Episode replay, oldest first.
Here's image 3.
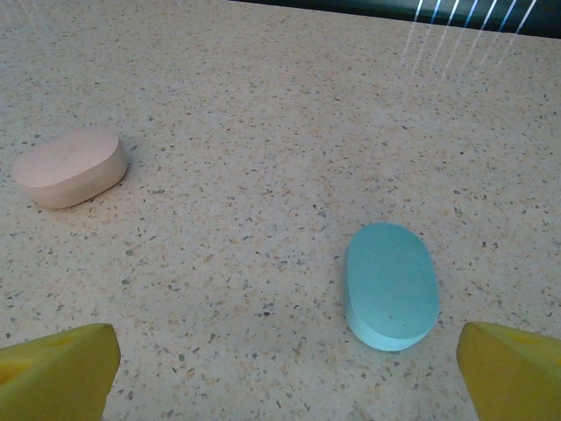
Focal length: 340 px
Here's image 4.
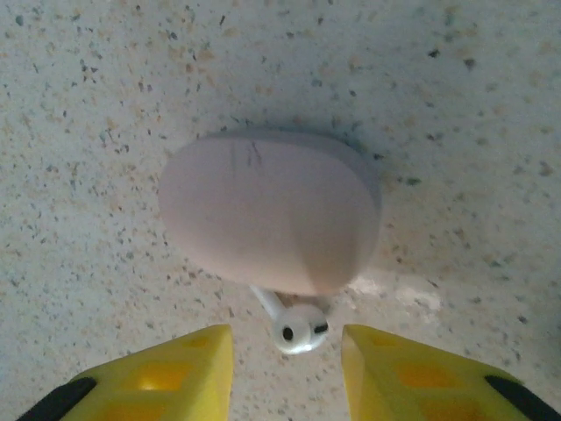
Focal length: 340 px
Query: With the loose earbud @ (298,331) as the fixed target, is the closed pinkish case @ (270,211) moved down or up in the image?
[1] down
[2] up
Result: [1]
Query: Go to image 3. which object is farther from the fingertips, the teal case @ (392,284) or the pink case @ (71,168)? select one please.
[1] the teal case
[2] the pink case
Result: [2]
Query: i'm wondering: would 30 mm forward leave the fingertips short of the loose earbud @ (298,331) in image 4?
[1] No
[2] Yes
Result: [1]
